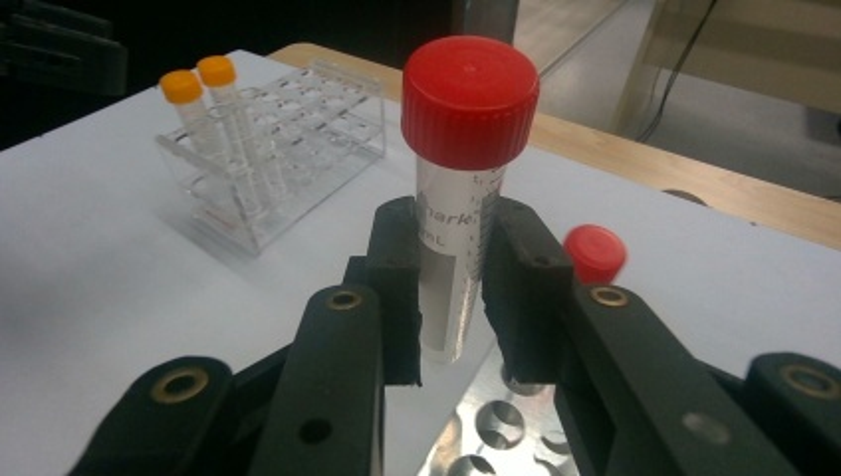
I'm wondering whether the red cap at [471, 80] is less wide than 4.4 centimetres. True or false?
true
